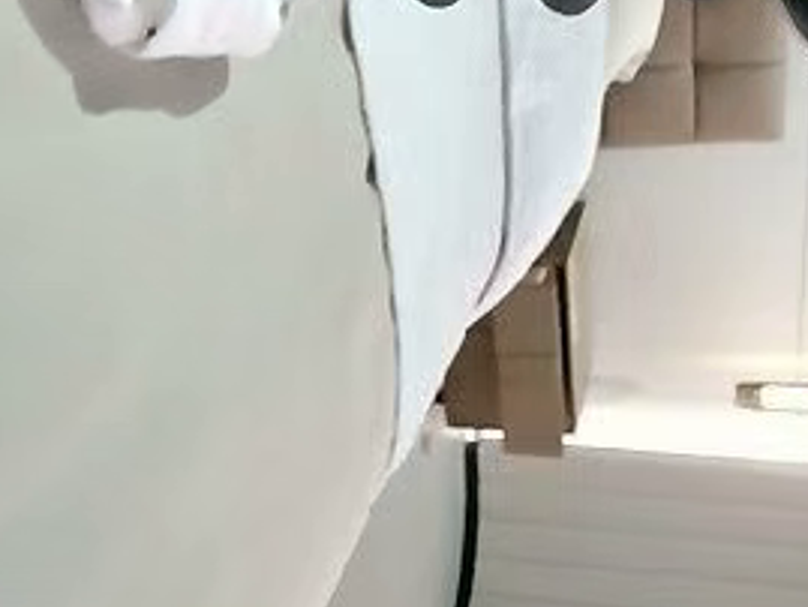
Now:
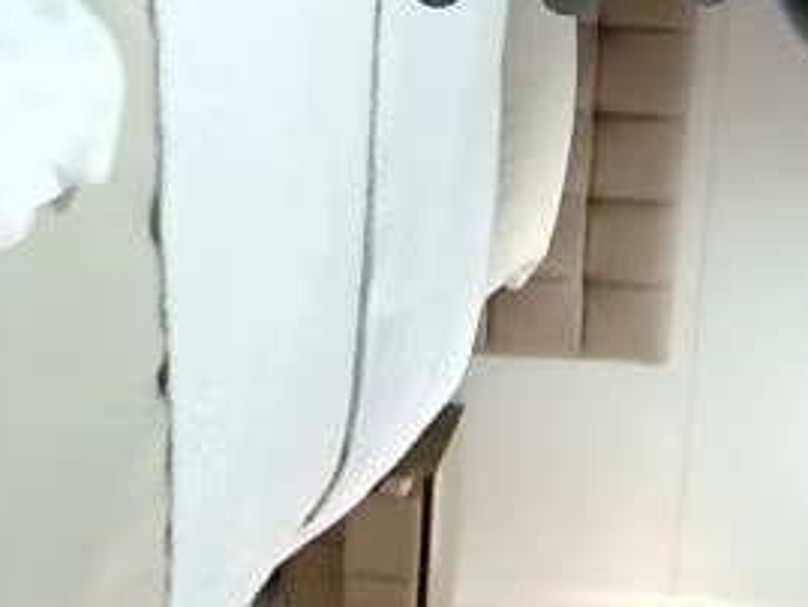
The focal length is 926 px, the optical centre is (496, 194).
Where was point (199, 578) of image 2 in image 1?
[416, 342]
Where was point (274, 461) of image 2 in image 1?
[458, 244]
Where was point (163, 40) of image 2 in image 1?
out of view
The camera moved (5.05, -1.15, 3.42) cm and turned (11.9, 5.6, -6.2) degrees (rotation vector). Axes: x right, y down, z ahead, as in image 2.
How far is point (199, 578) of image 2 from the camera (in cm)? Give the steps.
In image 1: (416, 342)
Lens distortion: small
Without the rotation = (416, 342) rotated by (-11.9, -5.6, 6.2) degrees = (289, 537)
Parallax in x = 289 - 199 = 90 px
Pixels from centre = 289 - 496 = -207 px
Depth = (focal length × move right - pixels from centre × move ahead) / parallax = (926 × 5.05 - (-207) × 3.42) / 90 = (4676.3 - (-707.94)) / 90 = 5384.24 / 90 = 59.8 cm
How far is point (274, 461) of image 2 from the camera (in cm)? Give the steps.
In image 1: (458, 244)
Lens distortion: small
Without the rotation = (458, 244) rotated by (-11.9, -5.6, 6.2) degrees = (348, 433)
Parallax in x = 348 - 274 = 74 px
Pixels from centre = 348 - 496 = -148 px
Depth = (focal length × move right - pixels from centre × move ahead) / parallax = (926 × 5.05 - (-148) × 3.42) / 74 = (4676.3 - (-506.16)) / 74 = 5182.46 / 74 = 70.0 cm
